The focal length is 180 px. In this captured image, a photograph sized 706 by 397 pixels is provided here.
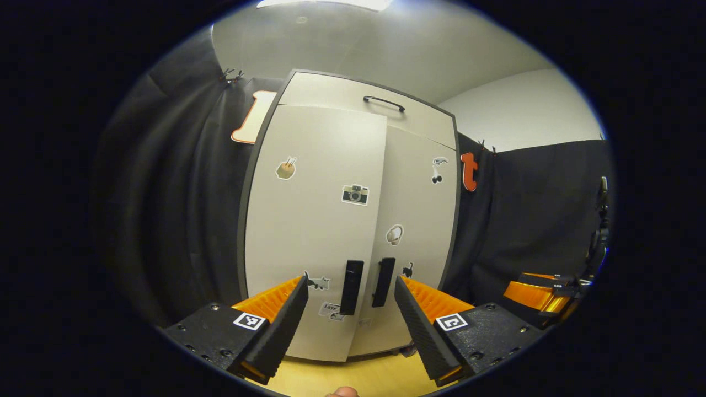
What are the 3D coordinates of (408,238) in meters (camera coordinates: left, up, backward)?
(-0.114, -0.087, -0.336)

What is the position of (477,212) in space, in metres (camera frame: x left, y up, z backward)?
(-0.798, -0.086, -0.921)

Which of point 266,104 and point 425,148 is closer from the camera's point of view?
point 425,148

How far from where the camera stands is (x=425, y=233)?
348 mm

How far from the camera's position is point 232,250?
1.933 feet

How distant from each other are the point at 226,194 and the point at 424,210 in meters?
0.709

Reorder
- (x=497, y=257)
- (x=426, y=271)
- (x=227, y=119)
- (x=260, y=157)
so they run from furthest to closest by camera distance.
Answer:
1. (x=497, y=257)
2. (x=227, y=119)
3. (x=426, y=271)
4. (x=260, y=157)

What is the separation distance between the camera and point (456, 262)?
0.859m

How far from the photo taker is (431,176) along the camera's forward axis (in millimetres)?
356

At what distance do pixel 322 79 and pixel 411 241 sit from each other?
0.460 metres

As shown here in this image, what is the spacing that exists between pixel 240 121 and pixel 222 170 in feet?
0.855

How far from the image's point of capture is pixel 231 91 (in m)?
0.548

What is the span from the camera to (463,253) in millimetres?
869

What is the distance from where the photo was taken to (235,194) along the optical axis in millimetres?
601

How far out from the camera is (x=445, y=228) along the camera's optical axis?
14.32 inches

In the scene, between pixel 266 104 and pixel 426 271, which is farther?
pixel 266 104

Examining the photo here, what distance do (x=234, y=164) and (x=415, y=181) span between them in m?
0.673

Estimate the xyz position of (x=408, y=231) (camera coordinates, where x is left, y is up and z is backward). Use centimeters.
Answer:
(-11.4, -7.1, -33.7)

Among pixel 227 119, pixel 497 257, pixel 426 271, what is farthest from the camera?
pixel 497 257

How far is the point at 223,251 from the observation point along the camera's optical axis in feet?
1.882

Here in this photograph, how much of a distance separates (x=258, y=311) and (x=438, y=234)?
0.378 meters

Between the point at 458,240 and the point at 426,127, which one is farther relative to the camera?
the point at 458,240

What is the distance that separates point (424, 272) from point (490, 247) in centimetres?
89.4
